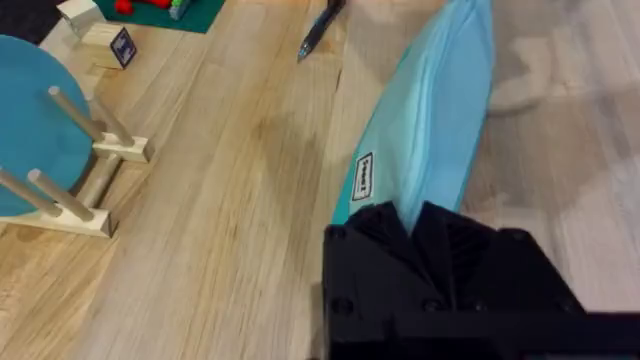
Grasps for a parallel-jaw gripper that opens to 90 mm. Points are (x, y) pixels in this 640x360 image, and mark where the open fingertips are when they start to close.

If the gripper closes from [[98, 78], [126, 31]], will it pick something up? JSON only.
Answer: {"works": true}

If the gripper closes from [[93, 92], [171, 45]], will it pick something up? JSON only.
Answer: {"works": false, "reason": "misses"}

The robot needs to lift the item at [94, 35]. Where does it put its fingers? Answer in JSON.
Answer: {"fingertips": [[94, 75], [131, 33]]}

